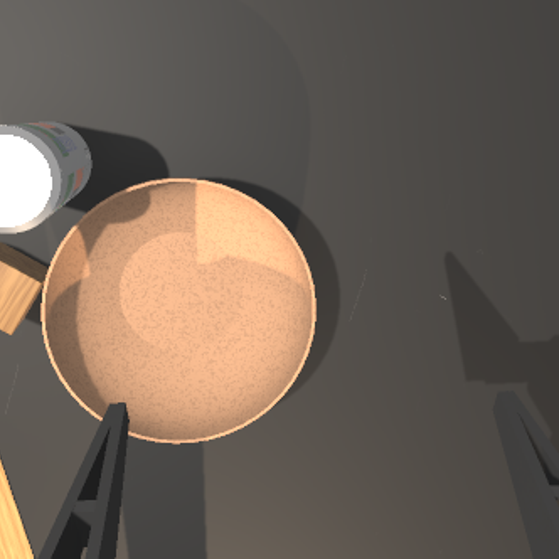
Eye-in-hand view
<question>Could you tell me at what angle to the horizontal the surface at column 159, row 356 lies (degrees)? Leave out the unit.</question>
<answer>29</answer>
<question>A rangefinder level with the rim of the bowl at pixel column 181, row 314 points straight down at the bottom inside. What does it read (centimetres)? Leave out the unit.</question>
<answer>5.7</answer>
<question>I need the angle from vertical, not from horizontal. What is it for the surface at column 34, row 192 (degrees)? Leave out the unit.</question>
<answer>90</answer>
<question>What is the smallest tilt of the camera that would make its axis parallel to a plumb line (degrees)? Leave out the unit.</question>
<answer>15</answer>
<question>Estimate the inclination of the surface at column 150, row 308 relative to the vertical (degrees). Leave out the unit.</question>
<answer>90</answer>
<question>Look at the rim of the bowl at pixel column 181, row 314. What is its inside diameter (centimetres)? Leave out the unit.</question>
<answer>16.4</answer>
